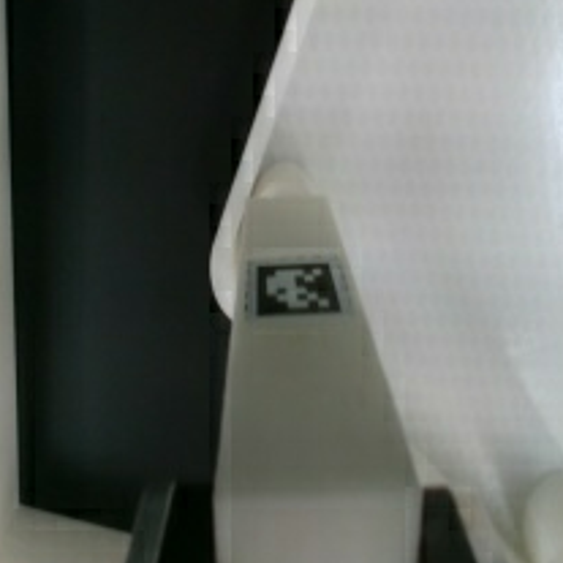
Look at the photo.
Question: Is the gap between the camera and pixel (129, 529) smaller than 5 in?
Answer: no

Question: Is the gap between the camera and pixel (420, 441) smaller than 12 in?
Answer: yes

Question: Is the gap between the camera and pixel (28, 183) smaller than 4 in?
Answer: no

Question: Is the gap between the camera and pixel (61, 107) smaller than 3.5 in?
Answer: no

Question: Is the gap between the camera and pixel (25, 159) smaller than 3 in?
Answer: no

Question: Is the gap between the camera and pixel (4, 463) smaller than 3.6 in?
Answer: no

